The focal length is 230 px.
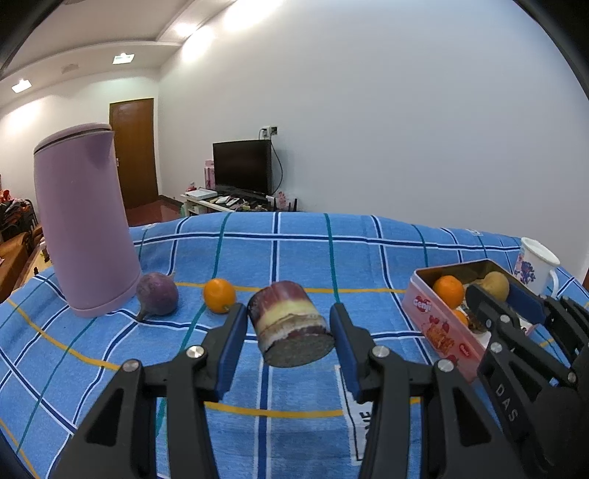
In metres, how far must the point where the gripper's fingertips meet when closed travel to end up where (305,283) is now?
0.156

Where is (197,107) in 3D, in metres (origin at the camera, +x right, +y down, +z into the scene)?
(-1.130, -1.813, 2.227)

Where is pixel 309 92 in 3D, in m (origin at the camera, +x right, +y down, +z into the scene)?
(0.155, -1.136, 1.311)

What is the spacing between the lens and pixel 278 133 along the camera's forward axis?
1.621m

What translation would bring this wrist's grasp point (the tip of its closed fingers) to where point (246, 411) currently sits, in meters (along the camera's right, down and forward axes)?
(-0.031, 0.084, 0.006)

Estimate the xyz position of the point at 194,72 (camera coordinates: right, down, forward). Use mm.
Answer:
(-1238, -2373, 2075)

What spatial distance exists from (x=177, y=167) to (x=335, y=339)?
3620mm

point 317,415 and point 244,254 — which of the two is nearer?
point 317,415

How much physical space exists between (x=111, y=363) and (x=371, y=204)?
143.9 centimetres

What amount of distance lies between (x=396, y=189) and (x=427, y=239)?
1029mm

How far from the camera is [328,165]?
1.440 meters

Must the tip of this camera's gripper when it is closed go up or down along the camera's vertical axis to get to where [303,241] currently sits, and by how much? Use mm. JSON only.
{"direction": "up", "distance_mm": 49}

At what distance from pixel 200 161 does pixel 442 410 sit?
9.683 ft

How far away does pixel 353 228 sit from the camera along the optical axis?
1.079 ft

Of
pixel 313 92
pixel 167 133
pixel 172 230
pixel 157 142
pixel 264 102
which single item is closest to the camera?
pixel 172 230

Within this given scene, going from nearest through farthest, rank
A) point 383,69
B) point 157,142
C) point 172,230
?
point 172,230 → point 383,69 → point 157,142

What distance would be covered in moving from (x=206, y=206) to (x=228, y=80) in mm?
1362

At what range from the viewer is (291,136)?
1.547m

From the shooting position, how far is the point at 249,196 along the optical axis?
5.949 ft

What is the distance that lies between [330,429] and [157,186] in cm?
467.6

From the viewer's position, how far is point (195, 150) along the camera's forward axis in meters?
2.503

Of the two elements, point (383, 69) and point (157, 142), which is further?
point (157, 142)

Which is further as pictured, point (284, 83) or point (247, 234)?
point (284, 83)

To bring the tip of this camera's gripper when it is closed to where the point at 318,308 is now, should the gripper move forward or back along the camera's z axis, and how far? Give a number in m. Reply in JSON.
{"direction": "forward", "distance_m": 0.121}

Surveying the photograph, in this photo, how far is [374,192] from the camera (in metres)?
1.296

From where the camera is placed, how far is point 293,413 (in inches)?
5.41

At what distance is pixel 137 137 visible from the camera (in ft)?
10.036
